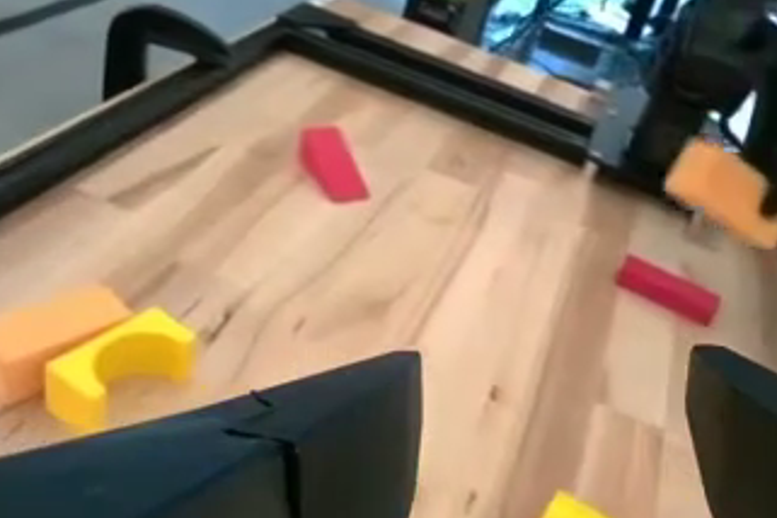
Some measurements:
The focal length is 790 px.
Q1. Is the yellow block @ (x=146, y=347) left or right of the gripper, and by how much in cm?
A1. left: 17.3 cm

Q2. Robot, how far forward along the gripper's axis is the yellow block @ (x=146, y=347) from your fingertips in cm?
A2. about 24.4 cm

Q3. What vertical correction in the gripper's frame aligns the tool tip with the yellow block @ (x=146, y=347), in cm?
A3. down: 12.0 cm

